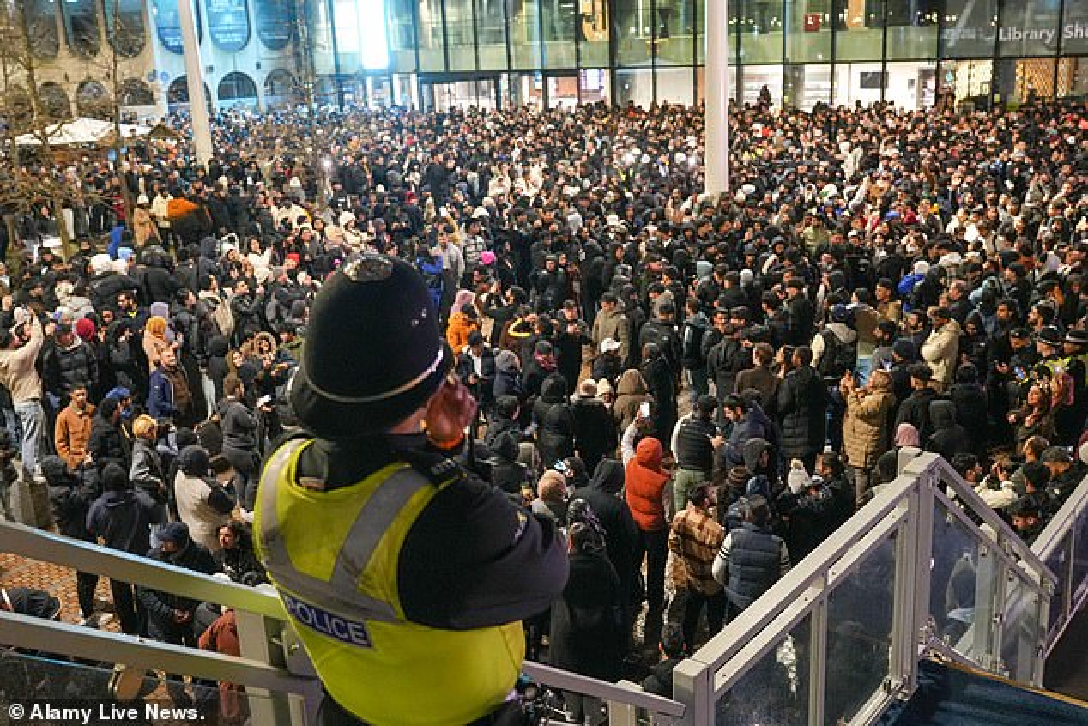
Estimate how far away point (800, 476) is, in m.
7.523
